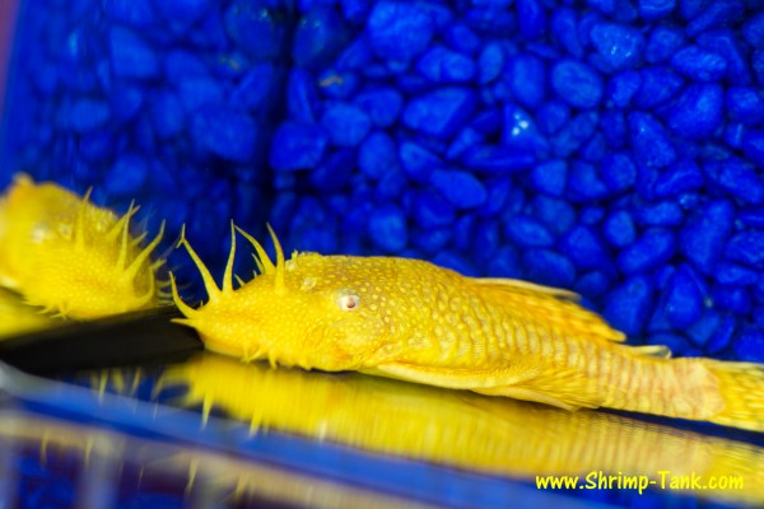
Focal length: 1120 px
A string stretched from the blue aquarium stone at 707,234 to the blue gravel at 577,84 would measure 3.4 centimetres.
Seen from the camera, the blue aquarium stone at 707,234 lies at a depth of 19.2 centimetres.
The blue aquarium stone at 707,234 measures 0.7 centimetres across.
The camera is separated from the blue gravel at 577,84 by 19.6 centimetres.
